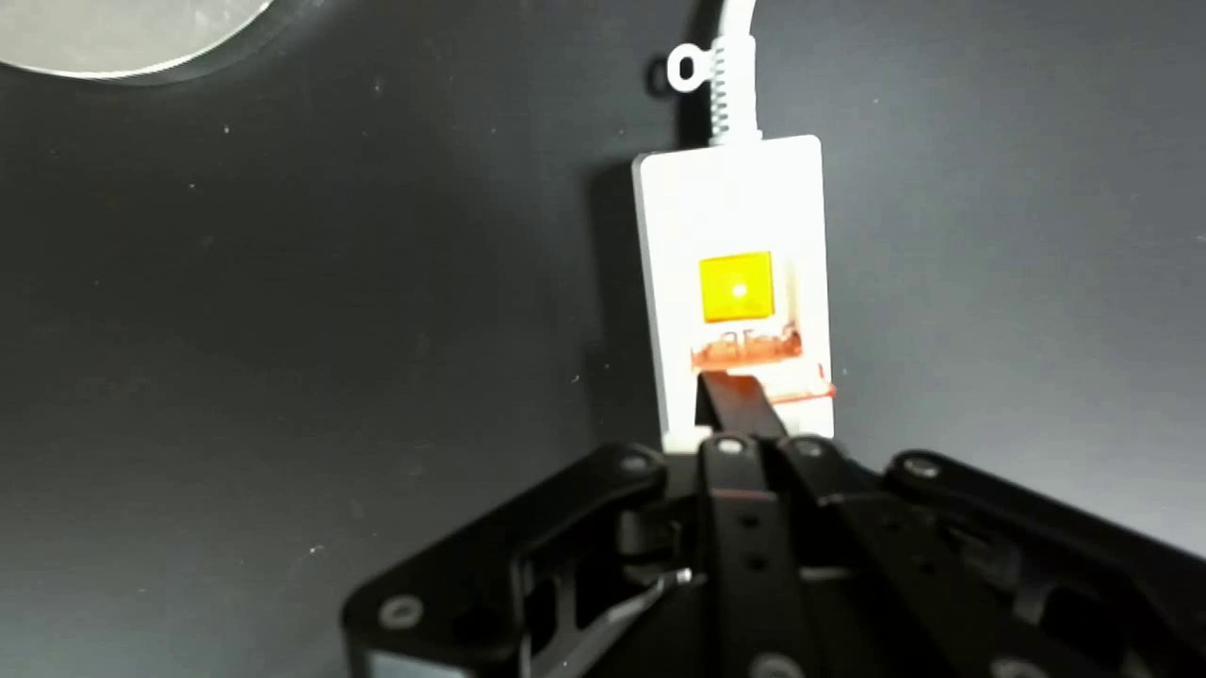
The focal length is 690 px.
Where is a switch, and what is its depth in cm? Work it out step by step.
Position in the image: (737, 292)
Edges: (701, 291), (772, 284)
Size in the image = √((772 − 701)² + (291 − 284)²) = 71 px
Real size ≈ 2.0 cm
Distance = focal length × real size ÷ size in the image = 690 × 2.0 ÷ 71 = 19.4 cm
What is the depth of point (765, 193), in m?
0.190
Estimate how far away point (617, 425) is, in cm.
24.3
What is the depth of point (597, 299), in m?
0.232
